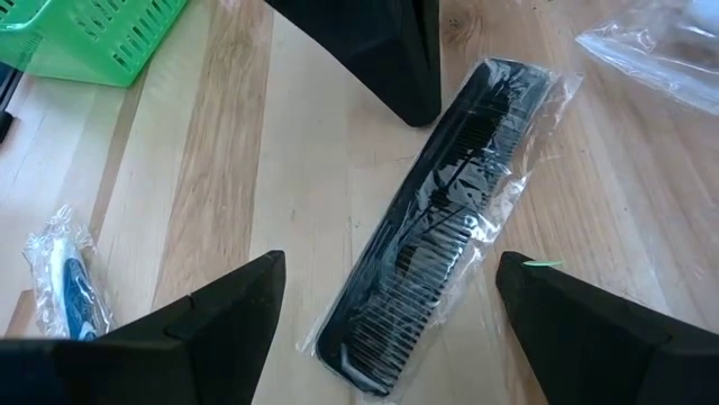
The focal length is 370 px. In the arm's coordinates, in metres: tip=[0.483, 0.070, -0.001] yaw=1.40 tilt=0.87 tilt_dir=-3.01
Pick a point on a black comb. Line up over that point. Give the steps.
Black comb: at (443, 225)
Where the gripper would land: (405, 277)
Gap right in the image ≈ 0.014 m
Gap up in the image ≈ 0.017 m
Image right, in the arm's axes = (cos(yaw), sin(yaw)) = (cos(1.40), sin(1.40)) = (0.170, 0.985)
Image up, in the arm's axes = (-sin(yaw), cos(yaw)) = (-0.985, 0.170)
Move = gap right * image right + gap up * image up = 0.014 * (0.170, 0.985) + 0.017 * (-0.985, 0.170) = (-0.014, 0.017) m
Target = tip + move = (0.483, 0.070) + (-0.014, 0.017) = (0.469, 0.087) m
Distance to move = sqrt((-0.014)^2 + 0.017^2) = 0.022 m
Lined up to begin with (within 0.02 m)? 0.022 >= 0.02, so no
